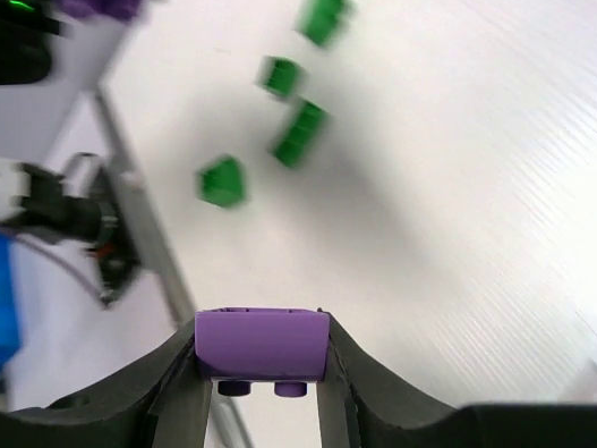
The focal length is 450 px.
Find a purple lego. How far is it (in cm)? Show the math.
Position in the image: (244, 345)
Endpoints: (260, 380), (262, 309)
Span in pixels = sqrt((262 - 260)**2 + (380 - 309)**2) = 71 px
Real span ~ 1.9 cm
Depth = focal length * real span / span in pixels = 450 * 1.9 / 71 = 12.0 cm
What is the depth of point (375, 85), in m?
0.39
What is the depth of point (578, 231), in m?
0.28
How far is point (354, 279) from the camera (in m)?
0.38
